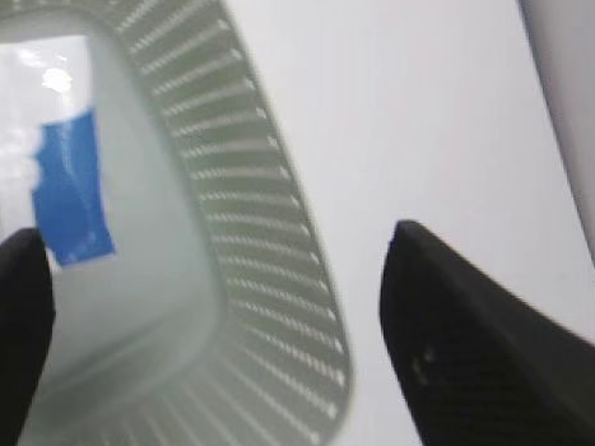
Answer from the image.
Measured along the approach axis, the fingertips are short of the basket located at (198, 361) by 4.6 inches.
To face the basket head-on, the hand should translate 0.4 inches to the left and 5.2 inches down.
